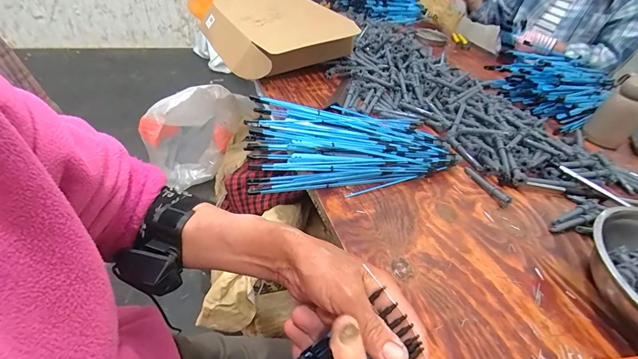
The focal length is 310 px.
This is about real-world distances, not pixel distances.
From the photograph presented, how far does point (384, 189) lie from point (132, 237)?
0.35 m

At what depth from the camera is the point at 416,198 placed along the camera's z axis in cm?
48.9

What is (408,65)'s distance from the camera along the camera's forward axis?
2.730 ft

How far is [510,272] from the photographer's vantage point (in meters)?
0.40

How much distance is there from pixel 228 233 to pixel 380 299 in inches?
6.19

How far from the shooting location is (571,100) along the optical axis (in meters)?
0.78

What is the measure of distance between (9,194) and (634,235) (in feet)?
2.25

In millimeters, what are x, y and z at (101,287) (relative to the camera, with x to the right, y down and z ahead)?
(-162, 80, 229)

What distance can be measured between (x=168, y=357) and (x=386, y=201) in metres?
0.35

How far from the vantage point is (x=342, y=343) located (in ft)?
0.69

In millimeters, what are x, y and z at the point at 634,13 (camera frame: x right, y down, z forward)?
(1007, -530, 981)

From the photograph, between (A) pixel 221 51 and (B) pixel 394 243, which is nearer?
(B) pixel 394 243

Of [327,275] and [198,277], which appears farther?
[198,277]

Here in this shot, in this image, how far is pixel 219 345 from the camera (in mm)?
473

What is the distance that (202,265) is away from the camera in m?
0.32

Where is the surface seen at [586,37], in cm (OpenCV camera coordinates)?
(94.7, -50.5, 108.8)

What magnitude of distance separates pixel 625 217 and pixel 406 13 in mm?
1376

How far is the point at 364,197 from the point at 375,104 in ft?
1.00

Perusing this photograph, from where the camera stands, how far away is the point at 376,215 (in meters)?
0.45

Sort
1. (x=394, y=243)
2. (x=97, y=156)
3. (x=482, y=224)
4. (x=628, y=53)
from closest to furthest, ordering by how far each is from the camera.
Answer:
1. (x=97, y=156)
2. (x=394, y=243)
3. (x=482, y=224)
4. (x=628, y=53)

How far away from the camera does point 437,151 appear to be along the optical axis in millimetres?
538

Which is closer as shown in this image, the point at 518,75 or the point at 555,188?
the point at 555,188

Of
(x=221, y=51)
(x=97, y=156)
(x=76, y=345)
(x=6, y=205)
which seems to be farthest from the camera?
(x=221, y=51)
